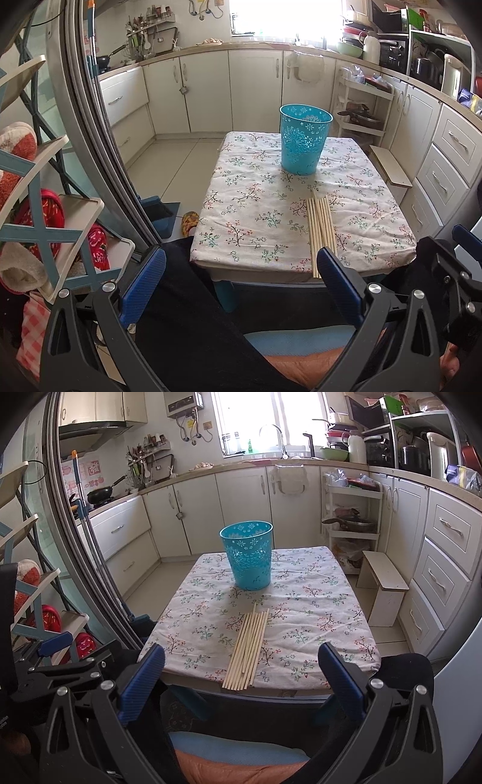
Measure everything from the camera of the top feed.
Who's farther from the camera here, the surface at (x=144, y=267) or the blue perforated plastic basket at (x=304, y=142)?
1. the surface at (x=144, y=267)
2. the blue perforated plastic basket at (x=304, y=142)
2
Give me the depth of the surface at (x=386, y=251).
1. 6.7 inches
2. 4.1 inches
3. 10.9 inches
3
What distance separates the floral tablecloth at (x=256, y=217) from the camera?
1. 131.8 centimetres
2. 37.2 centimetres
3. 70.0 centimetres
2
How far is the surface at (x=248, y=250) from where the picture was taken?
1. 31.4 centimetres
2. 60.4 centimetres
1
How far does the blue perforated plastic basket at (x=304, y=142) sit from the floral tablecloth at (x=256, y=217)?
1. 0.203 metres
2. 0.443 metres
1
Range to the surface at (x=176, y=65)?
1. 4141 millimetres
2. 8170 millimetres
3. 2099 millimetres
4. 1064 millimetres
4
